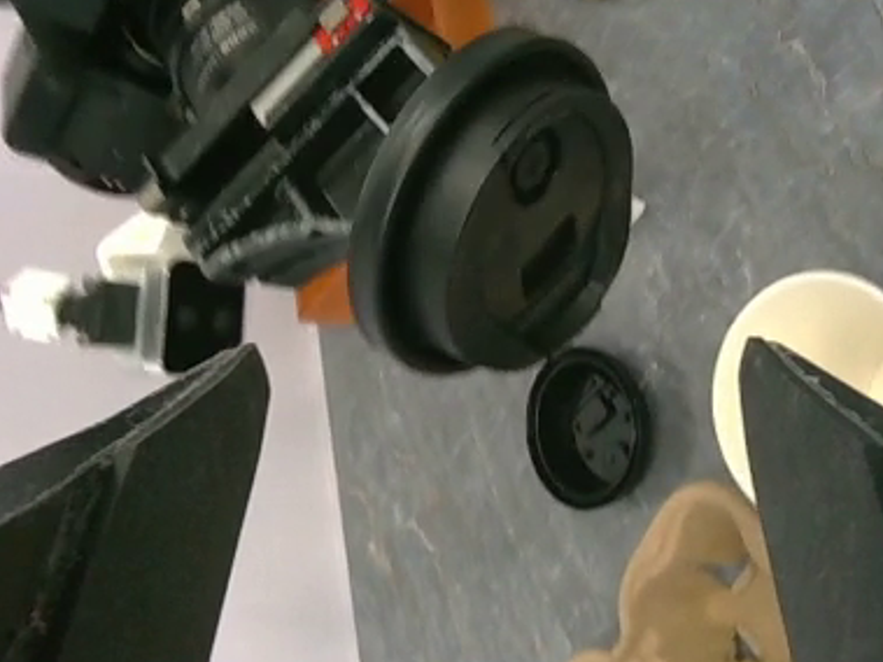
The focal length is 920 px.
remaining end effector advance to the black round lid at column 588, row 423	17.8 cm
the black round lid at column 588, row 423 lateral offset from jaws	4.6 cm to the right
